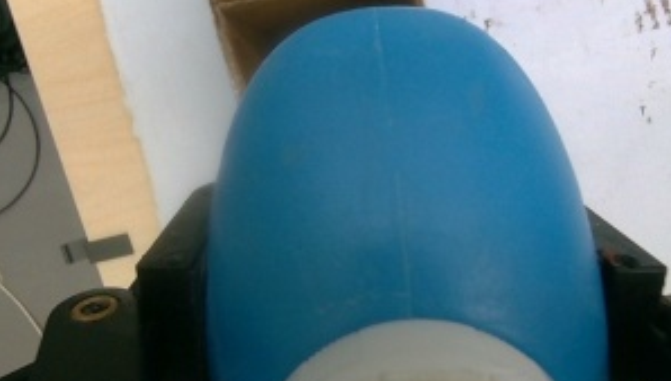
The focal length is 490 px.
Check whether the distance from the camera to the blue bottle at (404, 206) exceeds 5 cm. (yes/no)
Answer:
yes
Check whether the distance from the camera to the spot at pixel (462, 312) exceeds 10 cm. (yes/no)
Answer:
no
Check whether the distance from the camera to the spot at pixel (467, 213) exceeds 4.5 cm. (yes/no)
Answer:
yes
